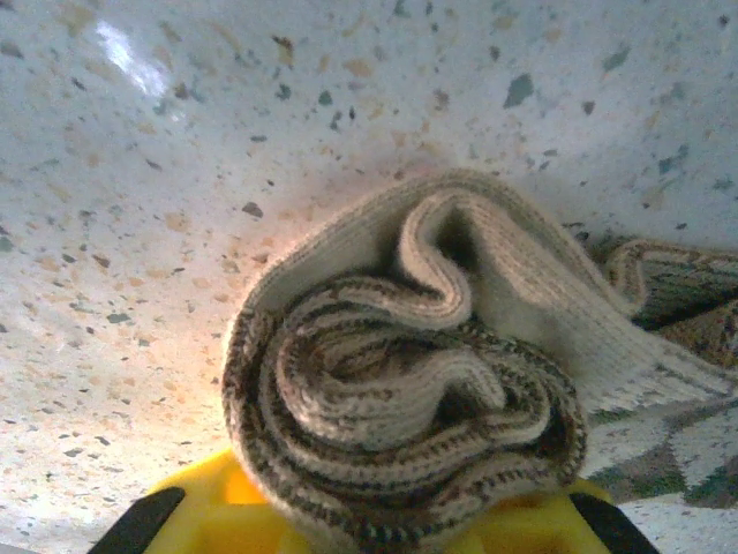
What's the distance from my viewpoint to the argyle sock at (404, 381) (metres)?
0.062m
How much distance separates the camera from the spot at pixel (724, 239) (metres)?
0.075m
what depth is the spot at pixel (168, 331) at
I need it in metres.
0.083m
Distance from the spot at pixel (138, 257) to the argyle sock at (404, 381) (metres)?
0.046m
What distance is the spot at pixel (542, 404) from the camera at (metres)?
0.066m
